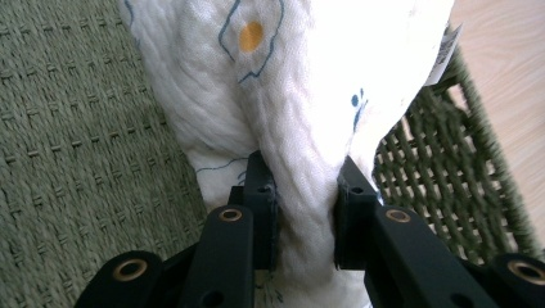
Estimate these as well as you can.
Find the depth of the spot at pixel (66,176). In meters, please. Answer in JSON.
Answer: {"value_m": 0.163}
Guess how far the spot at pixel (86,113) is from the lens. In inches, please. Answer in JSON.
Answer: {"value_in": 6.8}
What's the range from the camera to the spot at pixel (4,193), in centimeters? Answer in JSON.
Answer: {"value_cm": 15.0}
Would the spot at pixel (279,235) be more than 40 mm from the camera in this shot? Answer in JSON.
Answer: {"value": true}
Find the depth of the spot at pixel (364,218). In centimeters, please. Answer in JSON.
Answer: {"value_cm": 7.7}
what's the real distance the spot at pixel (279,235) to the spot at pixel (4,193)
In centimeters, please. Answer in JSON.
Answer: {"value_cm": 16.0}
